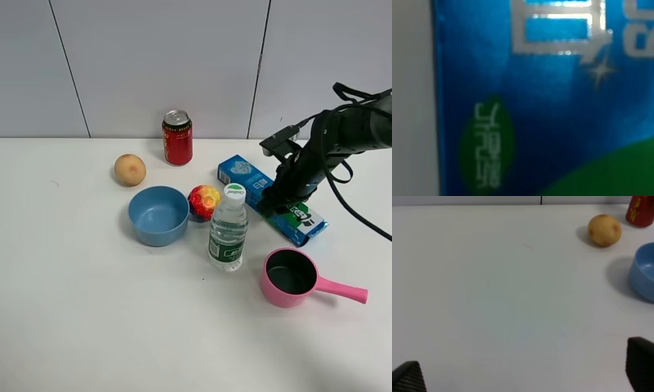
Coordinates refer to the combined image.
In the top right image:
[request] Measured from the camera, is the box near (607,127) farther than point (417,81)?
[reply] No.
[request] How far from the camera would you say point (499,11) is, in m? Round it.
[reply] Approximately 0.08 metres.
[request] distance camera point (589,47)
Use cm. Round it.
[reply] Approximately 8 centimetres.
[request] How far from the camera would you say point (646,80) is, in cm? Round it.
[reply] Approximately 8 centimetres.
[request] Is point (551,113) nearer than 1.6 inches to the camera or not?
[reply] No.
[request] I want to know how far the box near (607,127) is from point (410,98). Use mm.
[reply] Approximately 67 millimetres.
